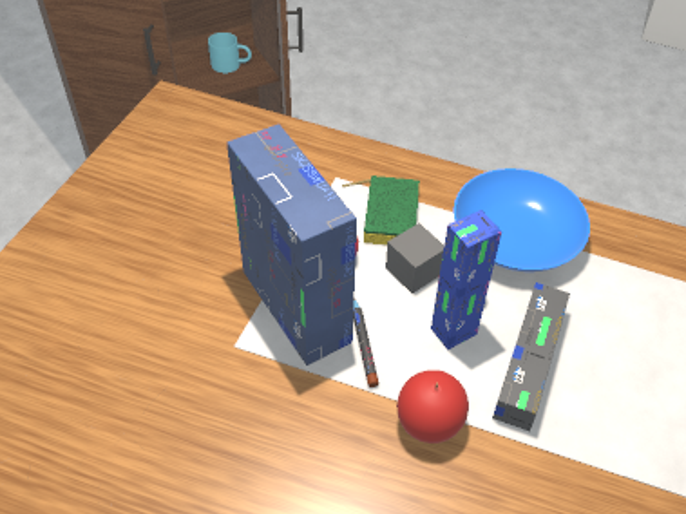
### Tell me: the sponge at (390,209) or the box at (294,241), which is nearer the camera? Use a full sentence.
In the depth comparison of the sponge at (390,209) and the box at (294,241), the closer one is the box.

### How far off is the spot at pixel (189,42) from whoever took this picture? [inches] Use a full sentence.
Seen from the camera, the spot at pixel (189,42) lies at a depth of 87.0 inches.

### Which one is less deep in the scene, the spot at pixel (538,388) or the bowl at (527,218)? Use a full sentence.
Between the bowl at (527,218) and the spot at pixel (538,388), the nearer to the camera turns out to be the spot at pixel (538,388).

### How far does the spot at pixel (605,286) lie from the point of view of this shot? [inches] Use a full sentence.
The distance from the camera to the spot at pixel (605,286) is 40.4 inches.

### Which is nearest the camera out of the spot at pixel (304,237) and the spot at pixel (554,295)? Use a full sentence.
Checking the spot at pixel (304,237) against the spot at pixel (554,295), the one with less depth is the spot at pixel (304,237).

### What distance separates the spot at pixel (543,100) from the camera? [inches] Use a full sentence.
The spot at pixel (543,100) lies at roughly 106.0 inches from the camera.

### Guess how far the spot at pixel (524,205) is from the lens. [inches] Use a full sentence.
From the lens, the spot at pixel (524,205) is about 43.8 inches away.

